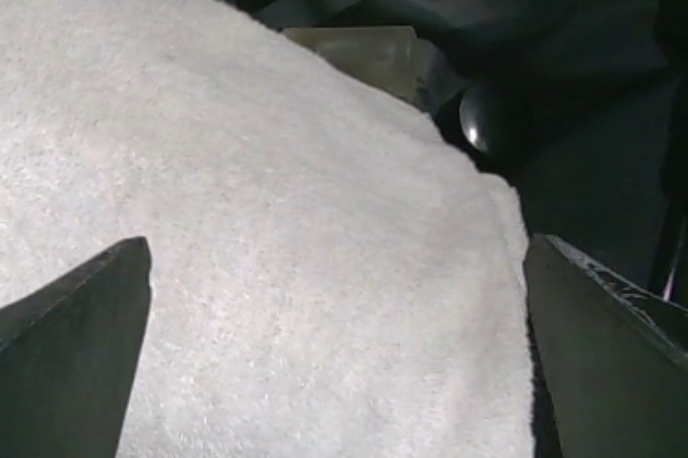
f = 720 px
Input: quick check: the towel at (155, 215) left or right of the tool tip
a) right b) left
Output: b
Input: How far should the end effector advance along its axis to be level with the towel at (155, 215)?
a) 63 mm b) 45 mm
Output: b
